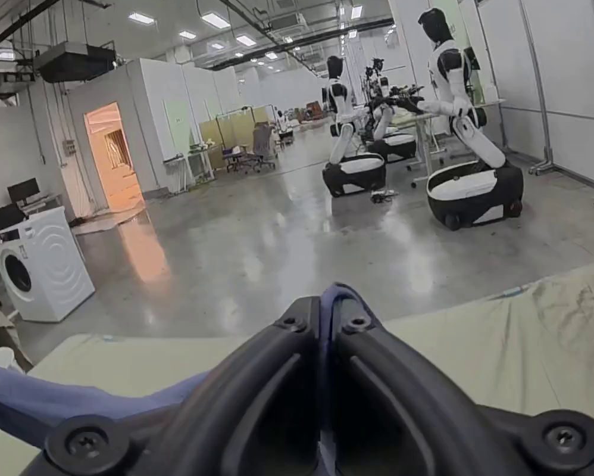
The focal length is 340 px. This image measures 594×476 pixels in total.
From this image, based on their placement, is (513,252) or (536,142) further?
(536,142)

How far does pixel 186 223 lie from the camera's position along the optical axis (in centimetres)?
468.6

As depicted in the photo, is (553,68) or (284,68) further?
(284,68)

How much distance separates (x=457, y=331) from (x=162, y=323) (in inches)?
79.84

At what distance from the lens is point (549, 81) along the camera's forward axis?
2012mm

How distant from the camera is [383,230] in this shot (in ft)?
8.937

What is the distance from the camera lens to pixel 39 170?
6095 mm

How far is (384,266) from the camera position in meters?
2.198

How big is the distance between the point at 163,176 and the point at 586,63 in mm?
7189

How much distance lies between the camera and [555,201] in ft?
6.792

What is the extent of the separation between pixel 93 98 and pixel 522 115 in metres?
7.970

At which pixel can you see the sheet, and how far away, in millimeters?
(524, 354), 633 millimeters

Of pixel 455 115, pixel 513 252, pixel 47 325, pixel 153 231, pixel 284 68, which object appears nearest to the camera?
pixel 513 252

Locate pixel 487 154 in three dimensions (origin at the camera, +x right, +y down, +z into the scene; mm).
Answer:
(1405, -565, 2173)

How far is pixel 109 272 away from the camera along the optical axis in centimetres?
348.1

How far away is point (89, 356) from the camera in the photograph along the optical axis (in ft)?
3.573

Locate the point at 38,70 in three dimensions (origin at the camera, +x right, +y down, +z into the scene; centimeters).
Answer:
(-506.2, -281.7, 470.2)

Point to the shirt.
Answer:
[48, 391]

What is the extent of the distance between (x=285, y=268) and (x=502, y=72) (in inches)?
111.58
